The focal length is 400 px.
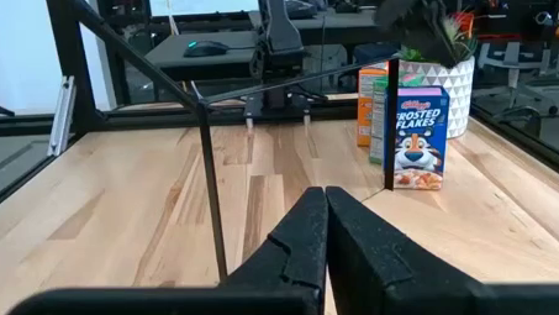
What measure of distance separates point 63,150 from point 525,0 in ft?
7.711

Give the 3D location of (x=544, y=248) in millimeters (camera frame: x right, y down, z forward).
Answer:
(256, 88, 383)

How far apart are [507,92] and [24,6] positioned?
12.510 ft

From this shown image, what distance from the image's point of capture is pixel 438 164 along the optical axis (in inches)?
19.36

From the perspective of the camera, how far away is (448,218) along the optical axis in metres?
0.440

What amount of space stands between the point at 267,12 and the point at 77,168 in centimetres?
39.5

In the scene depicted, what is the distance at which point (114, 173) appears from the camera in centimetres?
58.3

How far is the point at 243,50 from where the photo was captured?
3.766 ft

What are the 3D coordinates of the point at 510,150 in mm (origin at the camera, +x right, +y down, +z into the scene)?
(350, -11, 596)

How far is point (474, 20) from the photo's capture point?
7.102 feet

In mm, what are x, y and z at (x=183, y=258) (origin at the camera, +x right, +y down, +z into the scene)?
(-94, 98, 401)

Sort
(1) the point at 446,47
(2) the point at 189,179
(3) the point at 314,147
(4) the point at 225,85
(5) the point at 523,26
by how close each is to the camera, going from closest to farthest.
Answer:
(1) the point at 446,47, (2) the point at 189,179, (3) the point at 314,147, (4) the point at 225,85, (5) the point at 523,26

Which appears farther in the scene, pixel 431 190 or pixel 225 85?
pixel 225 85

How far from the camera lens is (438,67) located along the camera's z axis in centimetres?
59.2

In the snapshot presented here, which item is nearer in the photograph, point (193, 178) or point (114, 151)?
point (193, 178)

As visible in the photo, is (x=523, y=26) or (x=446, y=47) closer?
(x=446, y=47)

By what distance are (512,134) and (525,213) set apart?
0.238 metres

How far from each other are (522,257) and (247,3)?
3354 millimetres

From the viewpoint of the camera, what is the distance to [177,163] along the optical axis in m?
0.604

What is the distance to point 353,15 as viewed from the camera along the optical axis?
48.26 inches

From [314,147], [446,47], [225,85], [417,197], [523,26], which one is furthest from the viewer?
[523,26]

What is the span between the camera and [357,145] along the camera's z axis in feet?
2.100

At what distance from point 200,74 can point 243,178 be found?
62.1 cm
